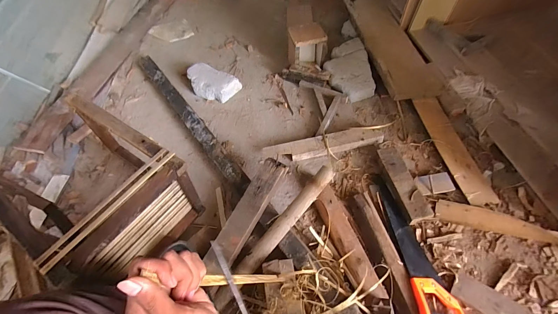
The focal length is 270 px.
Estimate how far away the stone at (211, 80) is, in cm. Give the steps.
Opposite edges: (187, 68), (239, 91)
Physical size ≈ 22.9 cm
Size in pixels = √((239 - 187)² + (91 - 68)²) = 57 px
Depth = focal length × physical size / size in pixels = 270 × 22.9 / 57 = 108.5 cm
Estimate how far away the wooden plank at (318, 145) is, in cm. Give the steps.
Opposite edges: (264, 158), (383, 132)
Physical size ≈ 40.9 cm
Size in pixels = √((383 - 264)² + (158 - 132)²) = 122 px
Depth = focal length × physical size / size in pixels = 270 × 40.9 / 122 = 90.5 cm
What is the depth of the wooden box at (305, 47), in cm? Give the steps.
Opposite edges: (310, 22), (309, 62)
Physical size ≈ 16.3 cm
Size in pixels = √((310 - 309)² + (62 - 22)²) = 40 px
Depth = focal length × physical size / size in pixels = 270 × 16.3 / 40 = 110.0 cm
